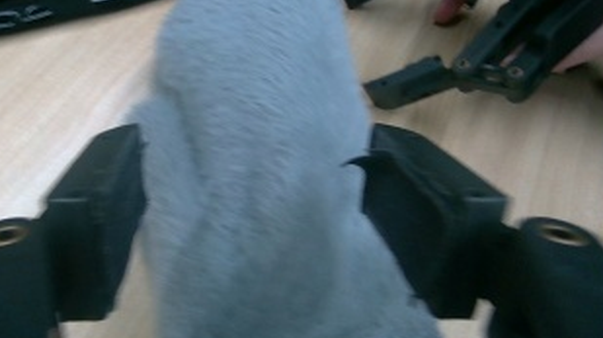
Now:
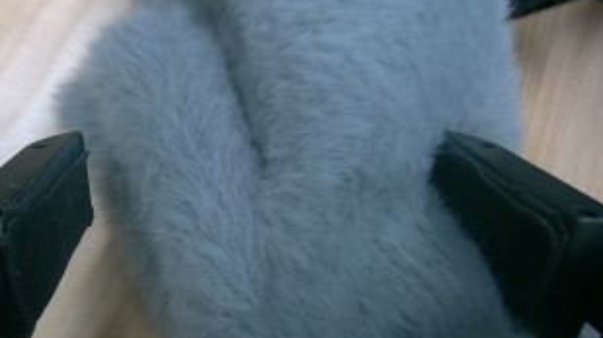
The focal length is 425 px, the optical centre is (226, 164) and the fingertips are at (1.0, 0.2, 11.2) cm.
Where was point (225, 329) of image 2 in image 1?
[198, 283]
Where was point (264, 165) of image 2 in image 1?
[215, 198]
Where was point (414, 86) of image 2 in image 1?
[304, 150]
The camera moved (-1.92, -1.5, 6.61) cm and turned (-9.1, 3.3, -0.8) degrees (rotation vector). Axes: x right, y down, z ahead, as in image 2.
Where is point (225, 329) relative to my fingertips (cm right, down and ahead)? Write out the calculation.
Match in image 1: (198, 283)
Lens distortion: small
Without the rotation = (198, 283) rotated by (9.1, -3.3, 0.8) degrees = (173, 213)
Parallax in y = 213 - 329 = -116 px
Pixels from centre = 213 - 164 = 49 px
Depth = (focal length · move down - pixels from centre · move ahead) / parallax = (425 · (-1.5) - 49 · 6.61) / (-116) = (-637.5 - 323.89) / (-116) = -961.39 / (-116) = 8.3 cm
Right of the camera = (x - centre x) · depth / focal length = (225 - 226) · 8.3 / 425 = 0.0 cm
Down from the camera = (y - centre y) · depth / focal length = (329 - 164) · 8.3 / 425 = 3.2 cm
Offset = (right, down, depth) - fingertips = (0.0, 3.2, 8.3) - (1.0, 0.2, 11.2) = (-1.0, 3.0, -2.9) cm
Would closing now pinch that exact spot? no
